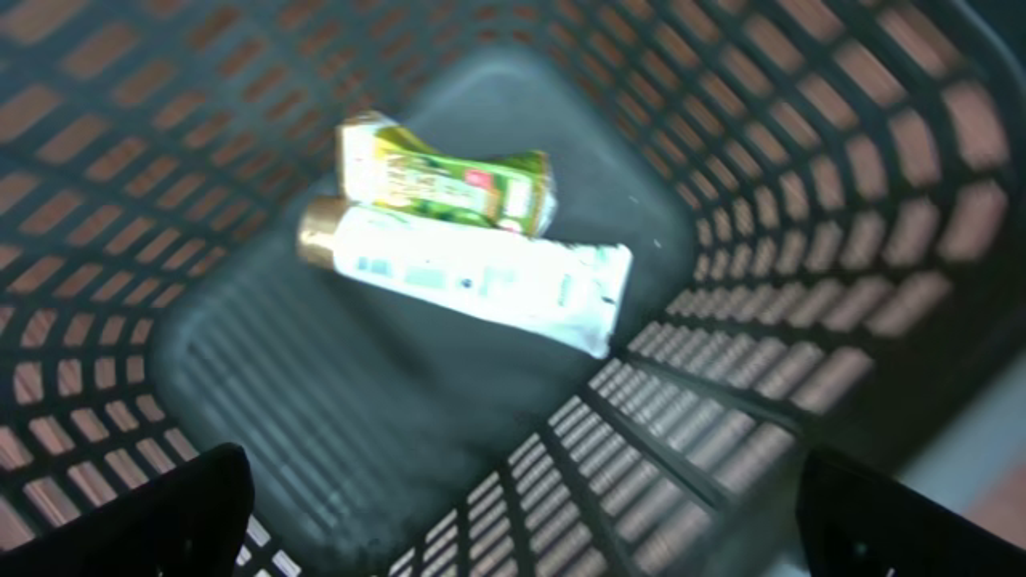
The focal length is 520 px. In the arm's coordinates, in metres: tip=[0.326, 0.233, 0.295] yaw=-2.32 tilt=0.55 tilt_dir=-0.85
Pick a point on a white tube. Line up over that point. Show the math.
White tube: pixel (536, 286)
Spot straight below the gripper: (487, 372)
Error right in the picture: about 0.030 m
Error up in the picture: about 0.058 m
Picture right, in the arm's axes = (cos(yaw), sin(yaw)) = (cos(-2.32), sin(-2.32)) = (-0.681, -0.732)
Picture up, in the arm's axes = (-sin(yaw), cos(yaw)) = (0.732, -0.681)
Move = error right * picture right + error up * picture up = 0.030 * (-0.681, -0.732) + 0.058 * (0.732, -0.681) = (0.022, -0.061) m
Goal = tip + move = (0.326, 0.233) + (0.022, -0.061) = (0.348, 0.172) m
Distance to move = sqrt(0.022^2 + (-0.061)^2) = 0.065 m
Already lined up (within 0.02 m)? 0.065 >= 0.02, so no
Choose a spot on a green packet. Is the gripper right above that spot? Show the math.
Green packet: pixel (492, 193)
Spot straight below the gripper: (487, 372)
Error right in the picture: about 0.000 m
Error up in the picture: about 0.112 m
Picture right, in the arm's axes = (cos(yaw), sin(yaw)) = (cos(-2.32), sin(-2.32)) = (-0.681, -0.732)
Picture up, in the arm's axes = (-sin(yaw), cos(yaw)) = (0.732, -0.681)
Move = error right * picture right + error up * picture up = 0.000 * (-0.681, -0.732) + 0.112 * (0.732, -0.681) = (0.082, -0.076) m
Goal = tip + move = (0.326, 0.233) + (0.082, -0.076) = (0.408, 0.157) m
Distance to move = sqrt(0.082^2 + (-0.076)^2) = 0.112 m
Lined up (within 0.02 m)? 0.112 >= 0.02, so no
